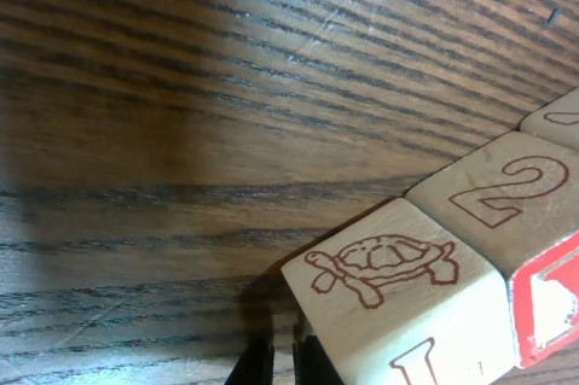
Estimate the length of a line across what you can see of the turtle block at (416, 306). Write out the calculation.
True size ≈ 3.2 cm
Endpoints: (330, 357), (489, 264)
Size in pixels = √((489 - 330)² + (357 - 264)²) = 184 px
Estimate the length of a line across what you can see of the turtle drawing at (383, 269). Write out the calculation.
True size ≈ 2.7 cm
Endpoints: (312, 287), (450, 253)
Size in pixels = √((450 - 312)² + (287 - 253)²) = 142 px
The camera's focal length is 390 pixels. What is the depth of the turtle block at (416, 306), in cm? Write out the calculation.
Distance = focal length · true size / size in pixels = 390 · 3.2 / 184 = 6.8 cm
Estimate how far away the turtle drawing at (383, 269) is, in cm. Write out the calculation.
Distance = focal length · true size / size in pixels = 390 · 2.7 / 142 = 7.4 cm
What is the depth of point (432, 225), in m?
0.078
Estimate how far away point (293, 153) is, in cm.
7.4
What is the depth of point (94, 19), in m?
0.055
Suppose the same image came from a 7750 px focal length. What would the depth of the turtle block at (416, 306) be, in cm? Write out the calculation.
Distance = focal length · true size / size in pixels = 7750 · 3.2 / 184 = 134.8 cm
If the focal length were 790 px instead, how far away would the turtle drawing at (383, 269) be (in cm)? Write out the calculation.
Distance = focal length · true size / size in pixels = 790 · 2.7 / 142 = 15.0 cm
